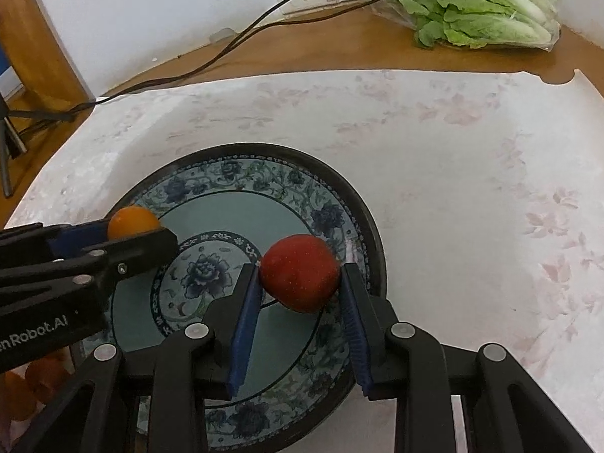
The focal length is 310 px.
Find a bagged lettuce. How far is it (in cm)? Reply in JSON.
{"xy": [450, 3], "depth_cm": 25.7}
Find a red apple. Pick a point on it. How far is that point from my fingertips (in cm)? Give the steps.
Where the fingertips would meet: pixel (305, 278), depth ~ 12.9 cm
Red apple: pixel (299, 271), depth ~ 10.9 cm
Forward = object depth - fingertip depth = 10.9 - 12.9 = -2.0 cm
Right of the fingertips ~ -0.2 cm
Down from the fingertips ~ -0.8 cm
Straight-line distance = sqrt(forward**2 + right**2 + down**2) = sqrt((-2.0)**2 + (-0.2)**2 + (-0.8)**2) = 2.2 cm
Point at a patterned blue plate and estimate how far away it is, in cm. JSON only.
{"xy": [230, 201], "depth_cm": 18.1}
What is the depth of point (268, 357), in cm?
11.9
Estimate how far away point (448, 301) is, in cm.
12.2
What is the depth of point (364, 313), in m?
0.088
